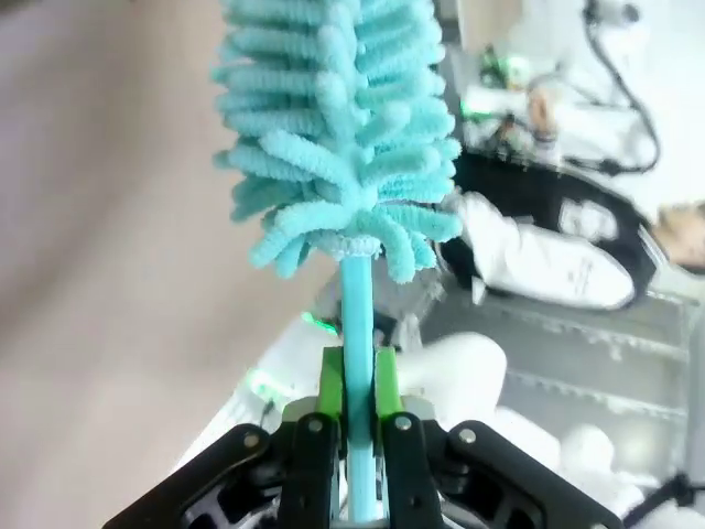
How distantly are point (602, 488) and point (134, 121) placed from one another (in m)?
0.80

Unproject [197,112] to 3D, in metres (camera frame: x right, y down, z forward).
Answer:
(-0.143, -0.144, 0.326)

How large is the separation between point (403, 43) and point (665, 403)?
3.32 metres

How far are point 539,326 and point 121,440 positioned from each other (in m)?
3.26

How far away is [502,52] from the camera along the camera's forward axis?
5.308 ft

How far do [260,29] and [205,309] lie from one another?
0.33 metres

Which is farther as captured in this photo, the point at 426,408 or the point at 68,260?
the point at 68,260

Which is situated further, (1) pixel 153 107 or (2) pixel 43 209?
(1) pixel 153 107

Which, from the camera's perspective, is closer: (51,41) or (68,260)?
(51,41)

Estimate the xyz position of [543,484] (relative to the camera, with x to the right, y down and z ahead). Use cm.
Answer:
(4.5, 5.0, 7.8)

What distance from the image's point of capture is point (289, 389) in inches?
25.12

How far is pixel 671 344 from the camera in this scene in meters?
2.54

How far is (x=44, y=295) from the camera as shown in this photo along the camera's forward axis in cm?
23.9

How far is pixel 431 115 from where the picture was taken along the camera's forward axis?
0.11 meters

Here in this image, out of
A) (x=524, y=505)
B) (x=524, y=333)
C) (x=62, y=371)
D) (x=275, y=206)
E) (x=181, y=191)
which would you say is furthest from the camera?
(x=524, y=333)

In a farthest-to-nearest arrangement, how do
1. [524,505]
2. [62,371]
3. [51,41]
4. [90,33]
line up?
[62,371]
[90,33]
[51,41]
[524,505]

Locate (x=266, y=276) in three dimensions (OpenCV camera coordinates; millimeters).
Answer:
(-102, 5, 455)

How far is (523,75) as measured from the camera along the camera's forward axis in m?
1.75

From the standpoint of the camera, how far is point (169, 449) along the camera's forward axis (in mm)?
371

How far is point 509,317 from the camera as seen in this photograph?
125.93 inches

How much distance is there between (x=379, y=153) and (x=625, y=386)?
322.7 centimetres

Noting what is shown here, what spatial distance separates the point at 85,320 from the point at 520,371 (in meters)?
3.03

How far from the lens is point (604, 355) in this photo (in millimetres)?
2690
